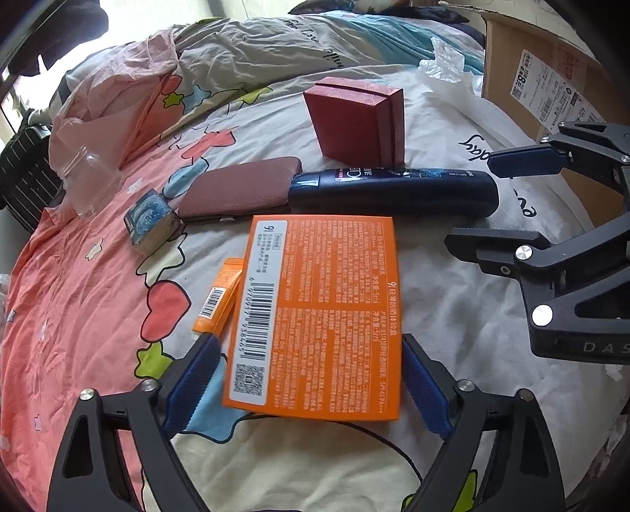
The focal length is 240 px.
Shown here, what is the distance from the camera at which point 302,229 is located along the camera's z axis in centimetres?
12.3

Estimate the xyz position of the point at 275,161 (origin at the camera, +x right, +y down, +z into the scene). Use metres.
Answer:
(-0.025, -0.091, 0.188)

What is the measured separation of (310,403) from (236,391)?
32 mm

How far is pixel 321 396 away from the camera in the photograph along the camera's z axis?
8.9cm

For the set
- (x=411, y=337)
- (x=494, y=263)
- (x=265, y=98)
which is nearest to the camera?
(x=494, y=263)

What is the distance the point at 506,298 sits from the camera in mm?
110

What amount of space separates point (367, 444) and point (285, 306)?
0.262 feet

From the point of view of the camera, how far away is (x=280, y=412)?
87mm

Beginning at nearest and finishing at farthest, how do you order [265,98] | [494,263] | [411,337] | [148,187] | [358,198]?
1. [494,263]
2. [411,337]
3. [358,198]
4. [148,187]
5. [265,98]

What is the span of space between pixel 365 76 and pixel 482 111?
235 millimetres

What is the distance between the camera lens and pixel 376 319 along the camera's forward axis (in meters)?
0.10

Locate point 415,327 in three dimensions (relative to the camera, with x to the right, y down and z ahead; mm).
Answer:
(58, 30, 116)

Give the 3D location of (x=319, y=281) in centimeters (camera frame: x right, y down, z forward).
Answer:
(0.6, 0.5, 11.0)

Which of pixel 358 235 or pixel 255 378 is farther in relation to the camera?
pixel 358 235

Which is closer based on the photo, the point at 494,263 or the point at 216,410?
the point at 494,263

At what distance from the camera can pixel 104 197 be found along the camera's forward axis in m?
0.26

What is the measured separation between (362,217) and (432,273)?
5.3 centimetres

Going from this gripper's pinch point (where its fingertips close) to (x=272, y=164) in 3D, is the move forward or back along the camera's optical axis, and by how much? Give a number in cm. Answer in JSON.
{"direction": "forward", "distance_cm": 5.7}

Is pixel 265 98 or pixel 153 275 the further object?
pixel 265 98

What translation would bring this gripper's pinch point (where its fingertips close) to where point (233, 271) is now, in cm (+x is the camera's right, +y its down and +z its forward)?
(-4.5, -3.4, 1.5)

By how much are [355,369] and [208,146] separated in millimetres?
295

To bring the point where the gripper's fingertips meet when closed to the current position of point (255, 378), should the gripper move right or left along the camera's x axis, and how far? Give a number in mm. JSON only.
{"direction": "left", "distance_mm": 21}

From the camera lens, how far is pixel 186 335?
0.14 m

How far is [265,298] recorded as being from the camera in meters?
0.11

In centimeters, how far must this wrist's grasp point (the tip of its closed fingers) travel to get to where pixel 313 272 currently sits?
3.9

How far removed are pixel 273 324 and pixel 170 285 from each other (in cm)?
10.3

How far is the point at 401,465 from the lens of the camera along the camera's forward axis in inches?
3.26
